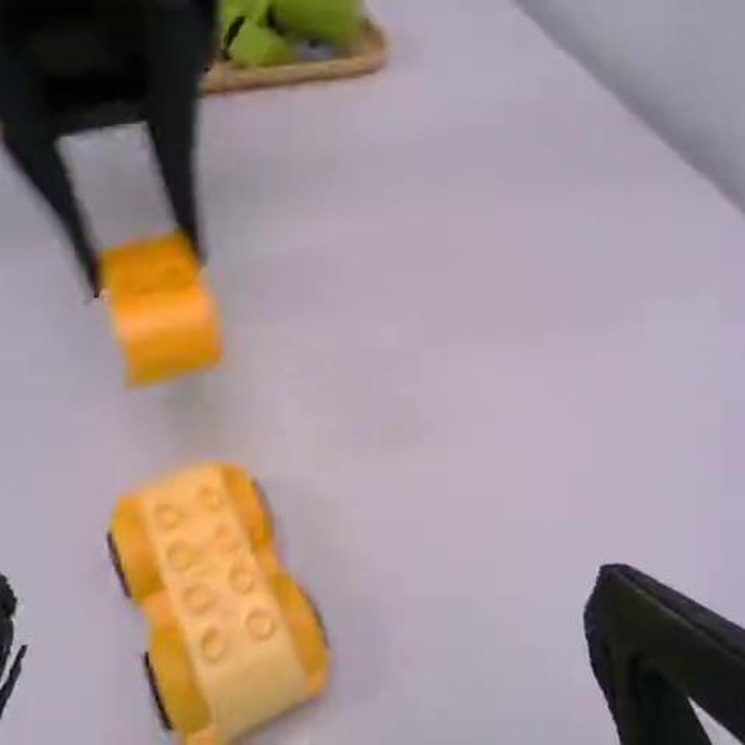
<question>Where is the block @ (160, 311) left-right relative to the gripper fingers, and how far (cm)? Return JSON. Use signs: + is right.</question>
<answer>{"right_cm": -4.6}</answer>
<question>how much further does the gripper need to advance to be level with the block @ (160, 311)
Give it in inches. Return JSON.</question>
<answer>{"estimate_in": 4.5}</answer>
